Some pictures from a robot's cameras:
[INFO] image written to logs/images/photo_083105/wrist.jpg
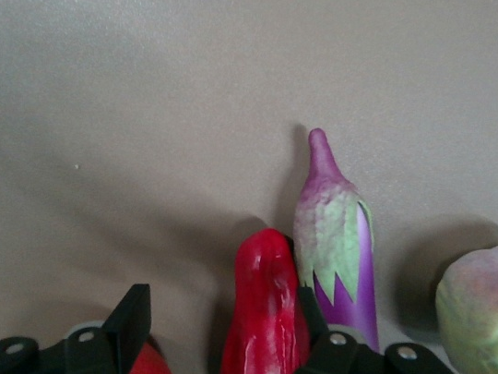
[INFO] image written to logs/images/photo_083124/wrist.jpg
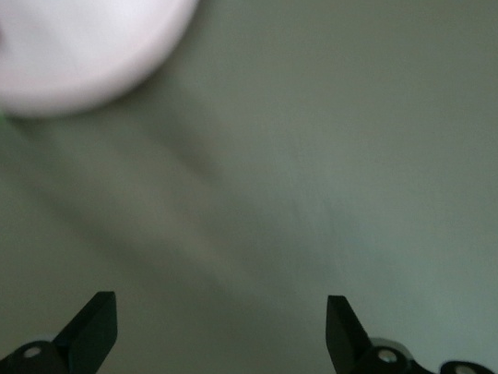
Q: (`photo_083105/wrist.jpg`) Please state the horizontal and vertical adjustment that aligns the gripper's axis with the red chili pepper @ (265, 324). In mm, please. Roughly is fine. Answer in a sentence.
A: Adjust 20 millimetres to the right and 2 millimetres down.
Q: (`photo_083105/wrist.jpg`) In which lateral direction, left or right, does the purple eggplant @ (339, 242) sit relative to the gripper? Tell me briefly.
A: right
